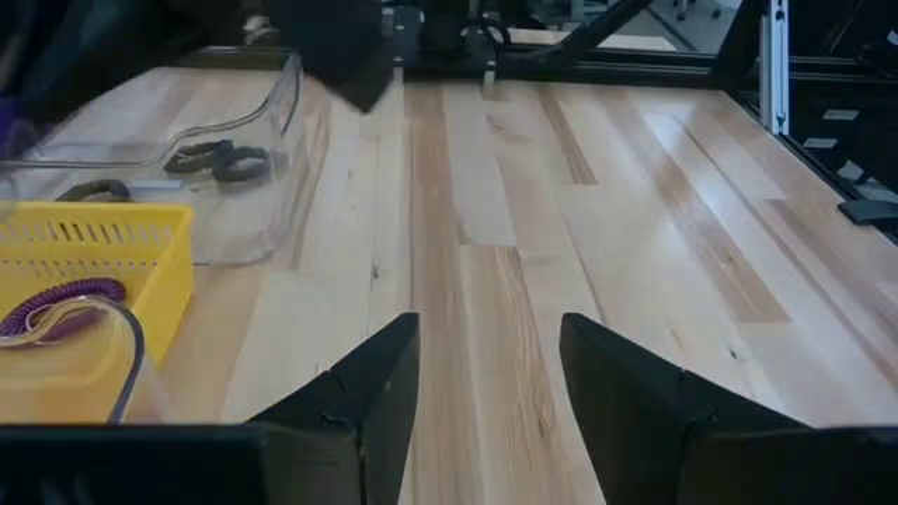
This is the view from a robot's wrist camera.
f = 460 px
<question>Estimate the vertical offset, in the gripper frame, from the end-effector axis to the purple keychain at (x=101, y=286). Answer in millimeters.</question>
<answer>55 millimetres down</answer>
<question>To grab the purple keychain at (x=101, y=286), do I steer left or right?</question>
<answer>Left</answer>
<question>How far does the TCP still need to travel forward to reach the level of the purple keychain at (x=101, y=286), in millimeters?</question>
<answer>152 millimetres</answer>
